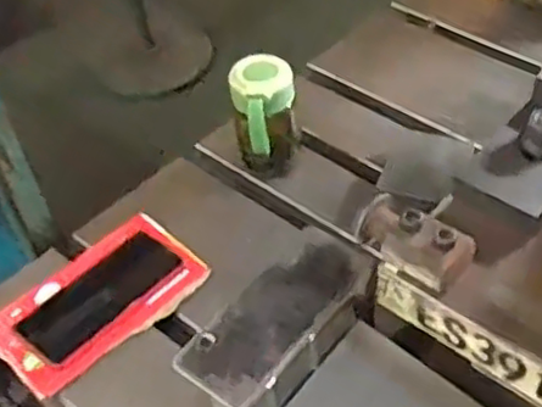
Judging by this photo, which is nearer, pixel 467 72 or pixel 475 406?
pixel 475 406

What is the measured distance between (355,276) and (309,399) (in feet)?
0.342

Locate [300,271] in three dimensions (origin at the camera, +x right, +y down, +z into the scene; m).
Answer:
(0.023, 0.053, 0.614)

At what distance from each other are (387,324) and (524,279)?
20.2 cm

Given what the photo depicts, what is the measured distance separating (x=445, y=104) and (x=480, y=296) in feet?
1.601

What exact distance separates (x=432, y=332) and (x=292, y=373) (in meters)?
0.116

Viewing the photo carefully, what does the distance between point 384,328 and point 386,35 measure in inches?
18.92

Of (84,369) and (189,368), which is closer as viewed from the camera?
(189,368)

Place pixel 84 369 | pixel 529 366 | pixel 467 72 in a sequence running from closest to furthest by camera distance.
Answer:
1. pixel 529 366
2. pixel 84 369
3. pixel 467 72

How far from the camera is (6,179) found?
43.40 inches

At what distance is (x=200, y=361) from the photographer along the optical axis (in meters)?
0.581

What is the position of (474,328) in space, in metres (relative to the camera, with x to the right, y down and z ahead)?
(0.154, 0.095, 0.579)

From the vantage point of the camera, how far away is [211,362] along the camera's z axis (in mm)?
581

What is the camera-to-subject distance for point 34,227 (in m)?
1.216

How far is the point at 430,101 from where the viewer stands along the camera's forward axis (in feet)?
3.367

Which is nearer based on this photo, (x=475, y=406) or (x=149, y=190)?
(x=475, y=406)

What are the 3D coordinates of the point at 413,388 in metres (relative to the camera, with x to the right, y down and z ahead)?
(0.109, 0.142, 0.588)

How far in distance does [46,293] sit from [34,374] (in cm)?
9.2

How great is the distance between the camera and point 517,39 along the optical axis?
1.055m

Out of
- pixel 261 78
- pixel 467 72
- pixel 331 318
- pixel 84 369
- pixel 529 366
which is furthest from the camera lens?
pixel 467 72

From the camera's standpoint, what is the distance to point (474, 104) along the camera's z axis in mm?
1030

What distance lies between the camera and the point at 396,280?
2.005ft

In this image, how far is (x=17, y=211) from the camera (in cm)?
116.4
